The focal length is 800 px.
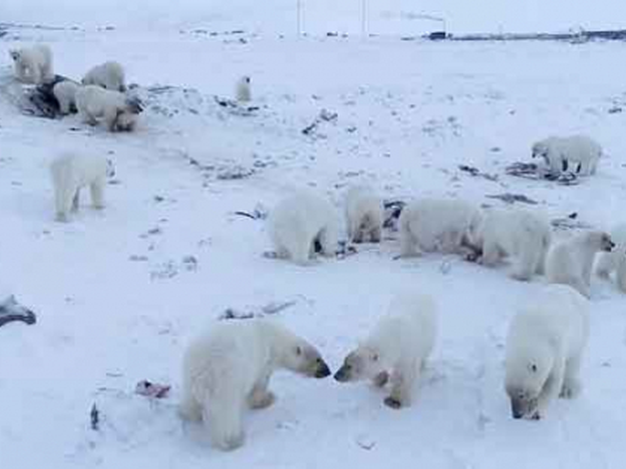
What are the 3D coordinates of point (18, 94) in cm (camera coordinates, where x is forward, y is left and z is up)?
(1577, 583, 277)

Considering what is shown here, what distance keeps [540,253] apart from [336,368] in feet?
9.46

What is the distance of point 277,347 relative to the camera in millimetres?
5121

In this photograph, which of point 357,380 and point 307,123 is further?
point 307,123

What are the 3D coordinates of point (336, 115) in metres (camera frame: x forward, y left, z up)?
(17.49, -0.52, 2.58)

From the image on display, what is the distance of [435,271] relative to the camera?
7.97m

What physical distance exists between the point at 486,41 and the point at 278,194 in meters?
27.0

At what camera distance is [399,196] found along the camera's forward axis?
10963 mm

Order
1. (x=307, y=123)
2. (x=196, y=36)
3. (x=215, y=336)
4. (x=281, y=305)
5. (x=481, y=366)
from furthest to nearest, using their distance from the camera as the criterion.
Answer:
(x=196, y=36) > (x=307, y=123) > (x=281, y=305) > (x=481, y=366) > (x=215, y=336)

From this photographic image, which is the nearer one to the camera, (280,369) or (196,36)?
(280,369)

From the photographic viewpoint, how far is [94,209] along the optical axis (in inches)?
383

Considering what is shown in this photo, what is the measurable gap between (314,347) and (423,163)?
7984 mm

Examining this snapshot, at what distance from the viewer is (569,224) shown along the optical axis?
9.78m

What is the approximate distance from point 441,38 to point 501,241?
34817mm

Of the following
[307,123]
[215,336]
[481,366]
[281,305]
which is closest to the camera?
[215,336]

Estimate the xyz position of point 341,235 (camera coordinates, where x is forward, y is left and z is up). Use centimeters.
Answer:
(925, -33, -1)

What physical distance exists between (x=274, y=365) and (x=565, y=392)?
6.31 ft

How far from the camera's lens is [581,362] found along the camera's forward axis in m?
5.85

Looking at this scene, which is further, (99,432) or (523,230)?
(523,230)

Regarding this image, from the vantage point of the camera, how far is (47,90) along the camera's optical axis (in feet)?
52.2

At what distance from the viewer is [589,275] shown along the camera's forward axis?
7496 millimetres

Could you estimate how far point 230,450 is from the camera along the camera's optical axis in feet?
15.2

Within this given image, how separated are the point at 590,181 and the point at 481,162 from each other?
6.49ft
